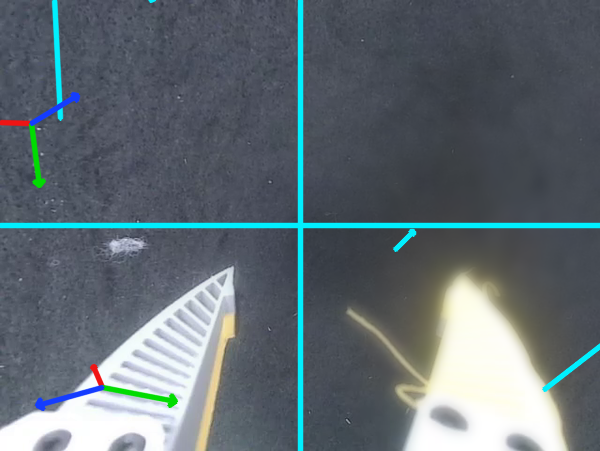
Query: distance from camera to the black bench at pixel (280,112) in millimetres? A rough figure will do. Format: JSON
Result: {"answer_mm": 179}
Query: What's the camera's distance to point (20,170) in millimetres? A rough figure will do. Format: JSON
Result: {"answer_mm": 167}
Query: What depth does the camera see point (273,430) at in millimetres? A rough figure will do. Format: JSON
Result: {"answer_mm": 182}
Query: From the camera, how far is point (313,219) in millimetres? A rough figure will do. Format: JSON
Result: {"answer_mm": 181}
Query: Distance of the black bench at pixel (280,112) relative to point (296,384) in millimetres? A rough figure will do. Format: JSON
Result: {"answer_mm": 116}
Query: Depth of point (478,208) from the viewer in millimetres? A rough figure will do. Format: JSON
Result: {"answer_mm": 192}
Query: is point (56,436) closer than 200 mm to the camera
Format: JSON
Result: {"answer": true}
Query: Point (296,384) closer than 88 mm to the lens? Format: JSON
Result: {"answer": false}
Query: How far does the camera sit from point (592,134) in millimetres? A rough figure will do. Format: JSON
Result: {"answer_mm": 200}
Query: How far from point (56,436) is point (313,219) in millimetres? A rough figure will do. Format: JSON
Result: {"answer_mm": 127}
